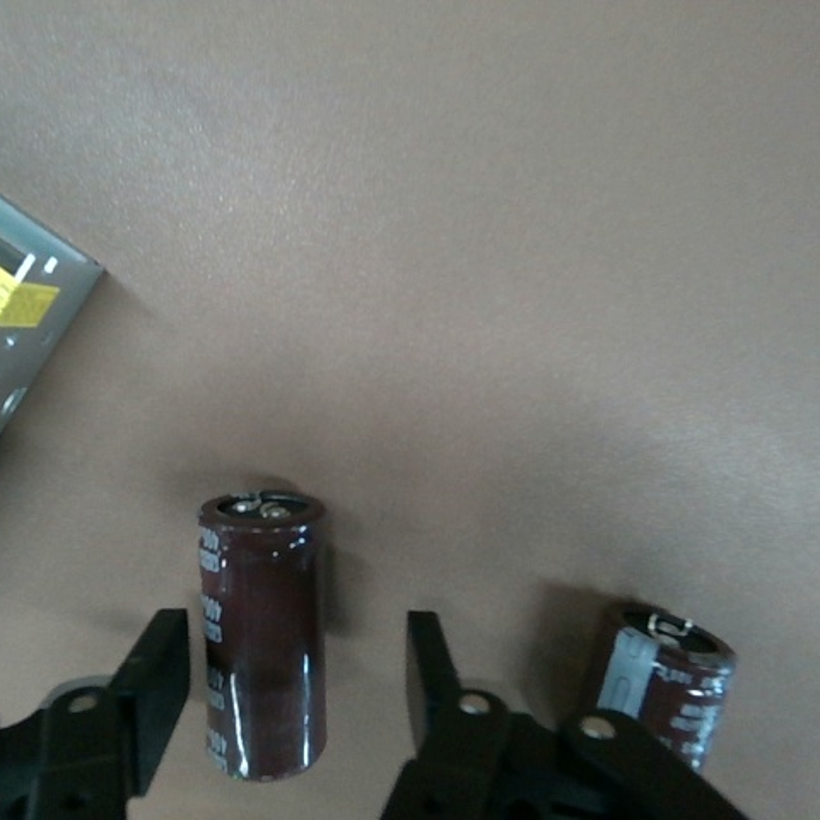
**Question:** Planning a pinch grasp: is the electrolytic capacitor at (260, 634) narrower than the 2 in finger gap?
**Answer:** Yep.

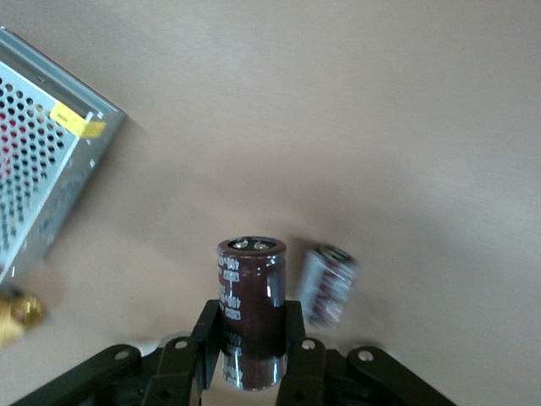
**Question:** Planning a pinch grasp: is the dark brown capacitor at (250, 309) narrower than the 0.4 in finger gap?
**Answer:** Nope.

